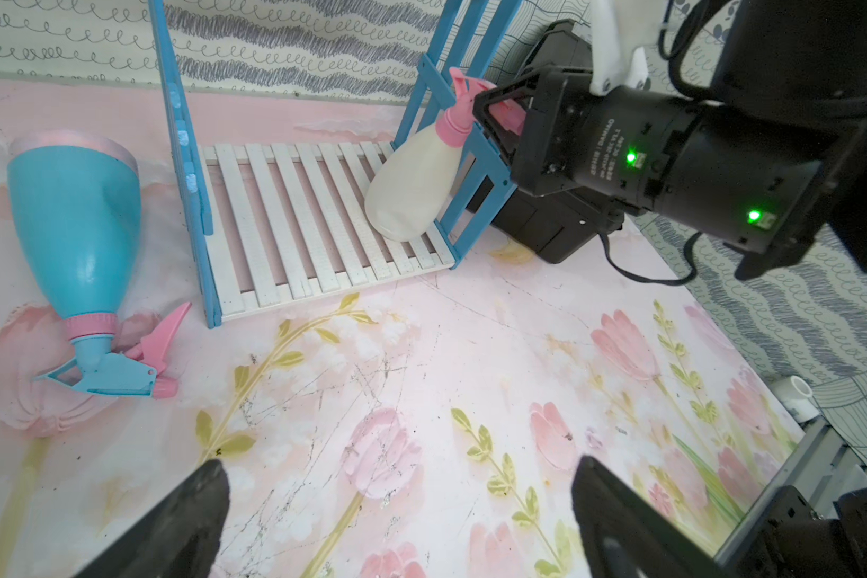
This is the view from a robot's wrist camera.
Quick sanity check: is the white bottle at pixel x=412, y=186 closer than 500 millimeters to the end effector tips? Write 1 for yes and 0 for no.
Answer: 1
